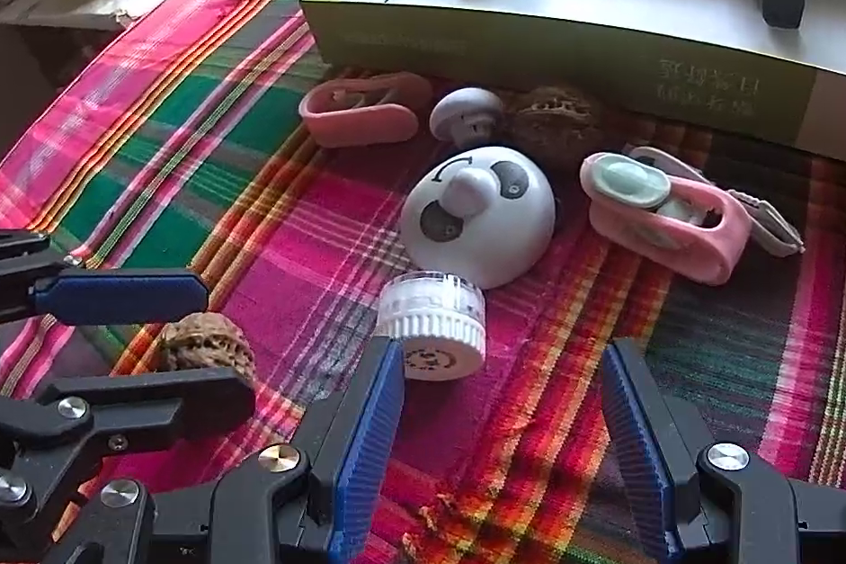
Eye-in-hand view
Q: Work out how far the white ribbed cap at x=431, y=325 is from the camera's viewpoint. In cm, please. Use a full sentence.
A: From where the picture was taken, the white ribbed cap at x=431, y=325 is about 12.4 cm away.
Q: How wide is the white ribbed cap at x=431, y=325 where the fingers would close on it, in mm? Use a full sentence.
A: To grasp the white ribbed cap at x=431, y=325, the gripper must open about 27 mm.
